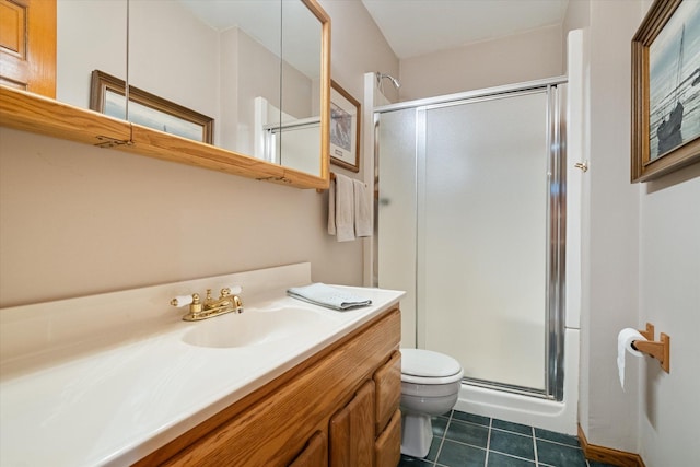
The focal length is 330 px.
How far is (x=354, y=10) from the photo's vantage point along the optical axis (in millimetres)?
2037

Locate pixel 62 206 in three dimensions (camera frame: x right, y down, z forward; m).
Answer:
(-0.61, -0.06, 0.69)

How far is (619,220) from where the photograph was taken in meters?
1.43

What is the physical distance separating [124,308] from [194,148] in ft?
1.43

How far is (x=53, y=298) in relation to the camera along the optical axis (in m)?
0.68

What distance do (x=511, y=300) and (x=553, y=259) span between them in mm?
339

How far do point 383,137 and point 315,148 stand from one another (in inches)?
34.8

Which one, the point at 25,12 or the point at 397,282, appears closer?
the point at 25,12

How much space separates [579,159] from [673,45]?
71cm

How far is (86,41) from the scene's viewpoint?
0.69 meters

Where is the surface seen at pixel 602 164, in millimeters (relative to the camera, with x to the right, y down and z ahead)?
(1134, -310, 1465)

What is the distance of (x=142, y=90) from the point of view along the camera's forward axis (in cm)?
79

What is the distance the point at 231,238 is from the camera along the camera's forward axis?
111cm

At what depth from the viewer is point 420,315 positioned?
2.16m

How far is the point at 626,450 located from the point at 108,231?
2.14 meters

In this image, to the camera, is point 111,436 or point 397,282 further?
point 397,282

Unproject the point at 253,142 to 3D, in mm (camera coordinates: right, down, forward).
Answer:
(-334, -313, 1124)

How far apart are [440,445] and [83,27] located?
6.55 feet

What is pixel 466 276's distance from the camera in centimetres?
206

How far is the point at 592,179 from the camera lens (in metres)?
1.48

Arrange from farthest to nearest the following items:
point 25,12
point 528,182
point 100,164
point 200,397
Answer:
point 528,182 → point 100,164 → point 25,12 → point 200,397

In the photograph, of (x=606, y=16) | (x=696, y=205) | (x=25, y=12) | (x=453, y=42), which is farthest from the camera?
(x=453, y=42)

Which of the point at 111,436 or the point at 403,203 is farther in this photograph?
the point at 403,203
